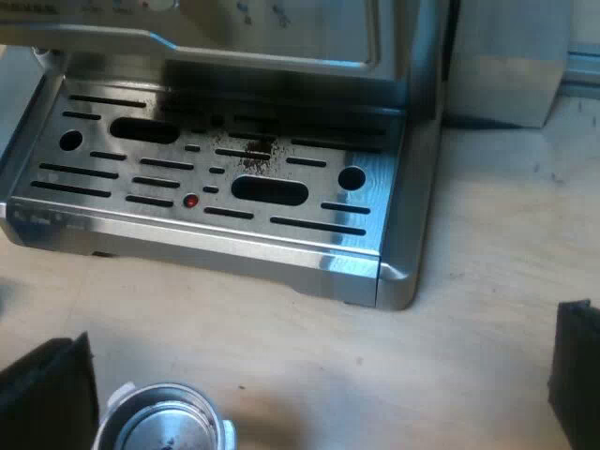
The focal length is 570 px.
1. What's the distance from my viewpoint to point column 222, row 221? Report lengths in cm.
The range from the camera to point column 222, row 221 is 39.9 cm.
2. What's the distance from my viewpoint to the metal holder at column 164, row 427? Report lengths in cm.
Measured from the camera, the metal holder at column 164, row 427 is 28.0 cm away.
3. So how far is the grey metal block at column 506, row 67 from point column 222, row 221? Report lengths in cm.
The grey metal block at column 506, row 67 and point column 222, row 221 sit about 22.5 cm from each other.
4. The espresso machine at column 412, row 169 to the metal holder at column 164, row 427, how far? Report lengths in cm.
The espresso machine at column 412, row 169 and the metal holder at column 164, row 427 sit about 23.2 cm from each other.
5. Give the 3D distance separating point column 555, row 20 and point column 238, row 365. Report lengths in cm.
The real-world distance between point column 555, row 20 and point column 238, row 365 is approximately 33.0 cm.
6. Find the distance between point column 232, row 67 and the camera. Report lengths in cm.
Point column 232, row 67 has a depth from the camera of 41.8 cm.
